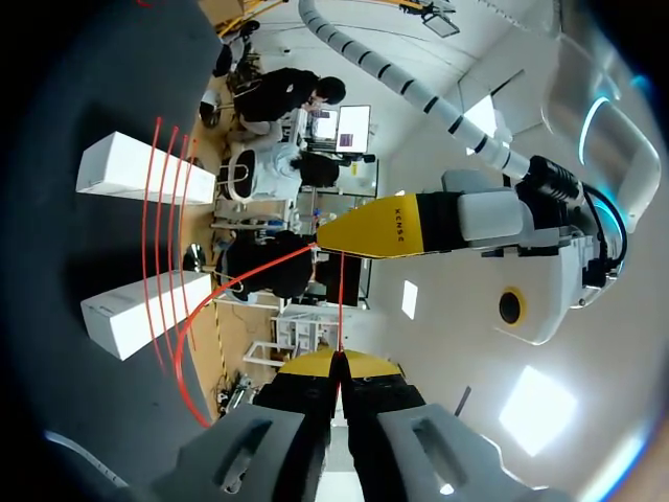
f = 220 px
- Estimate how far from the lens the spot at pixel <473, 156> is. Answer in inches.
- 79.0 in
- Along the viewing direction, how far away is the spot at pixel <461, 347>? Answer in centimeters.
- 202.1 cm
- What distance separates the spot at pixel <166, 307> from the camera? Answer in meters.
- 0.266 m
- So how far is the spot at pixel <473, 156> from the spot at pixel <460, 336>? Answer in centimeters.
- 205.2 cm
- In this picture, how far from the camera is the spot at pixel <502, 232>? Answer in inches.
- 3.1 in
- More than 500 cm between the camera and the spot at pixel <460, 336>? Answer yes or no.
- No
